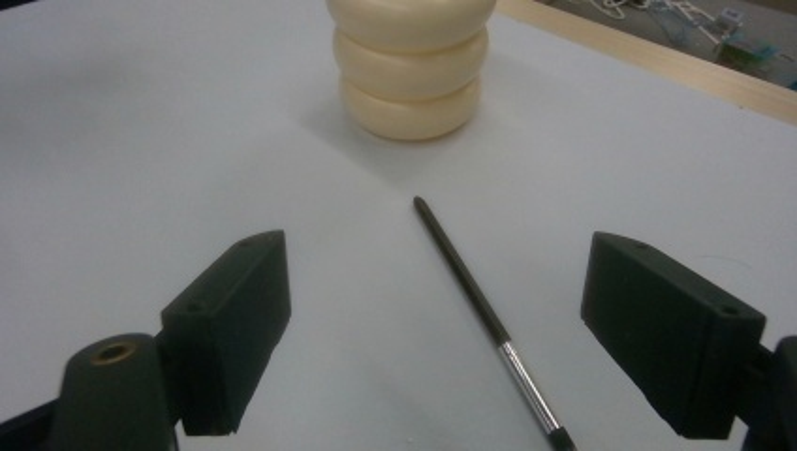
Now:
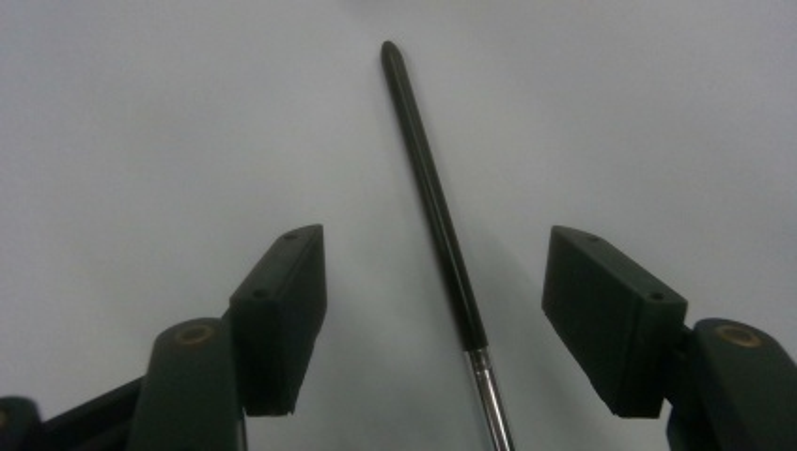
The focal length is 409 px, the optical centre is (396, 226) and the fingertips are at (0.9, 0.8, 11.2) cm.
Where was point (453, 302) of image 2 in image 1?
[471, 301]
